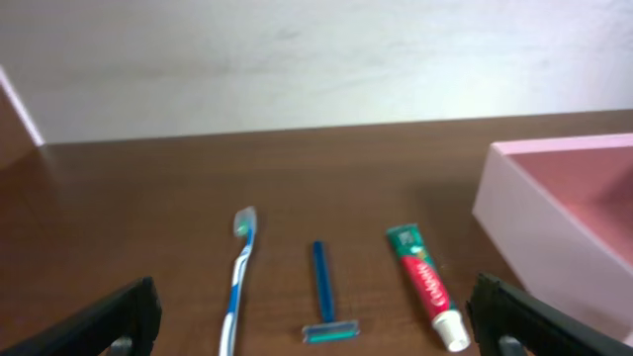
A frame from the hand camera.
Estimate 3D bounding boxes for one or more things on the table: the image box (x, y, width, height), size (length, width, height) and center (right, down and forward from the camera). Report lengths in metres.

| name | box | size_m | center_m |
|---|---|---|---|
| blue razor | [303, 241, 57, 102] | [0.108, 0.043, 0.017] | [0.001, 0.103, 0.296] |

